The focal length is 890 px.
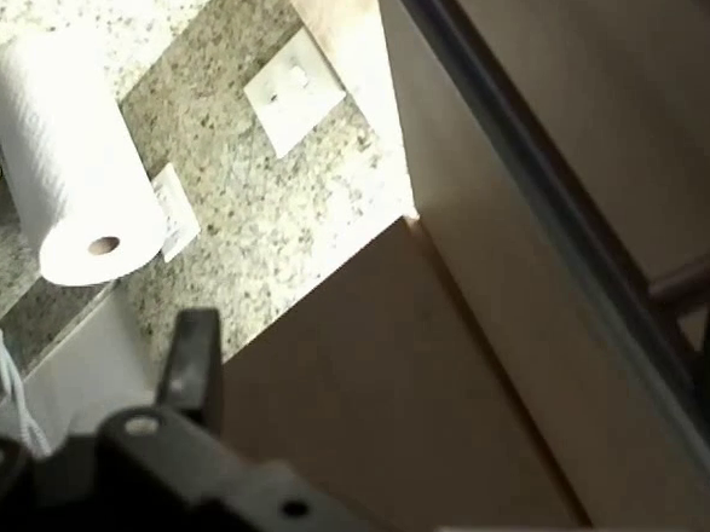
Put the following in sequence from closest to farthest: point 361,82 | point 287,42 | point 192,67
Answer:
1. point 361,82
2. point 287,42
3. point 192,67

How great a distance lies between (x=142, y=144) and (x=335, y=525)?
1217 mm

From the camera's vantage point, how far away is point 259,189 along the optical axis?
42.93 inches

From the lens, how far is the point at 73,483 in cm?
11.0

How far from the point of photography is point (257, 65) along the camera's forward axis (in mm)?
1112

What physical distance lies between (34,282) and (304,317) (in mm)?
841

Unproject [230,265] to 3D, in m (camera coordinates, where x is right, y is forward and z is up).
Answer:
(-0.158, 1.110, 0.001)

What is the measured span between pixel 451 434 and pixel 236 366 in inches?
7.81

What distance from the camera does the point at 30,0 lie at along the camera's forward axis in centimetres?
103.6

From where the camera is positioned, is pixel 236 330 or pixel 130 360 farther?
pixel 130 360

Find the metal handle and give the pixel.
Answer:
(527, 145)

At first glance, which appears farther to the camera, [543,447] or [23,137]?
[23,137]

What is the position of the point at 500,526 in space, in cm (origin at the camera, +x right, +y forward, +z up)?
(8.5, 53.2, -15.4)

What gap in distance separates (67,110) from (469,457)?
72.2 centimetres

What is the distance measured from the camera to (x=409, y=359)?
1.920 ft

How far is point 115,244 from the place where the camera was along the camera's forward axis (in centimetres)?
107.3

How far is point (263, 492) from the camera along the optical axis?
0.095 m

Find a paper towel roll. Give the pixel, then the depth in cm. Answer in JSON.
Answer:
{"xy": [74, 157], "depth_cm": 101.9}

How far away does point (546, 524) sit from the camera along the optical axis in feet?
1.687
